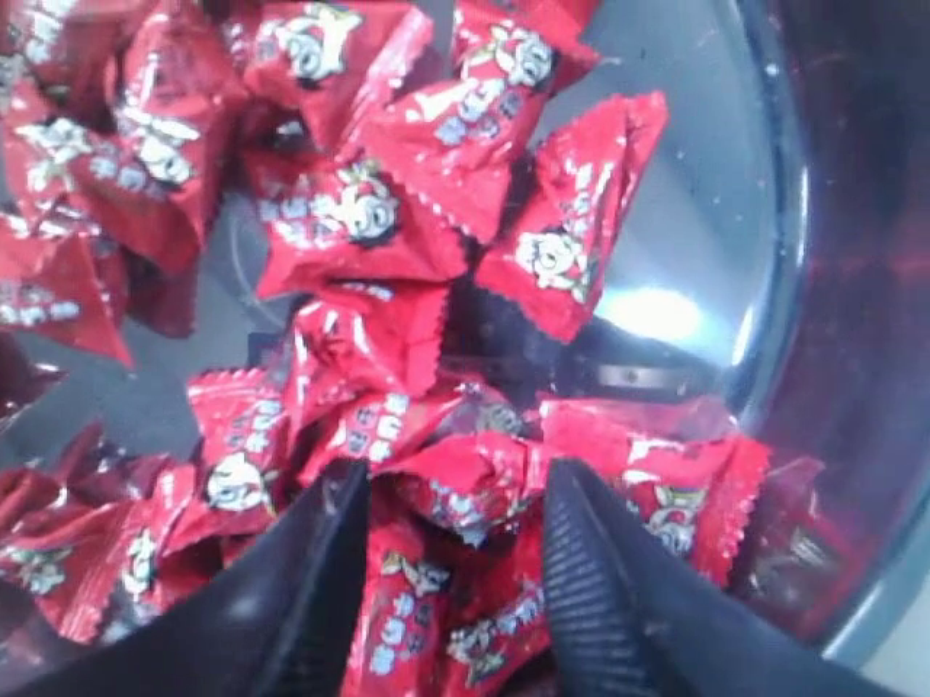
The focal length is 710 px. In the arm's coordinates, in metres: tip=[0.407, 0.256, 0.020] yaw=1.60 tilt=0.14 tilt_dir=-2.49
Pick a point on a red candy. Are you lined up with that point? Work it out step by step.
Red candy: at (465, 494)
Spot straight below the gripper: (462, 483)
Gap right in the image ≈ 0.001 m
Gap up in the image ≈ -0.003 m
Image right, in the arm's axes = (cos(yaw), sin(yaw)) = (cos(1.60), sin(1.60)) = (-0.029, 1.000)
Image up, in the arm's axes = (-sin(yaw), cos(yaw)) = (-1.000, -0.029)
Move = gap right × image right + gap up × image up = 0.001 × (-0.029, 1.000) + (-0.003) × (-1.000, -0.029) = (0.003, 0.001) m
Goal = tip + move = (0.407, 0.256) + (0.003, 0.001) = (0.410, 0.257) m
Distance to move = √(0.003² + 0.001²) = 0.003 m
Lined up (within 0.02 m)? 0.003 < 0.02, so yes
